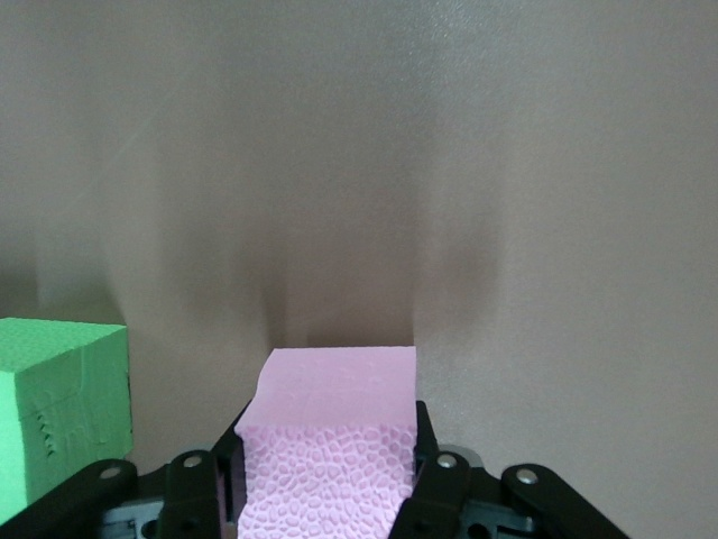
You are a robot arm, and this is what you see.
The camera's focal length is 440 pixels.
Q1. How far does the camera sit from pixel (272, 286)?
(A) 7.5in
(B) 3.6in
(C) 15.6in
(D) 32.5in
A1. A

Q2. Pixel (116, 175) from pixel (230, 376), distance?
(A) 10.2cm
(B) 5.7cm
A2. A

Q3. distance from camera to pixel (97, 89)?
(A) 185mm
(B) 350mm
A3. A

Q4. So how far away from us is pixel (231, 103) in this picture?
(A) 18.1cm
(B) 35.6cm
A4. A

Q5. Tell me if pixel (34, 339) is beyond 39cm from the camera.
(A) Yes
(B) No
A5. B

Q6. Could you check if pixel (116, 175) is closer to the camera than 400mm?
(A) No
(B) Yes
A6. B

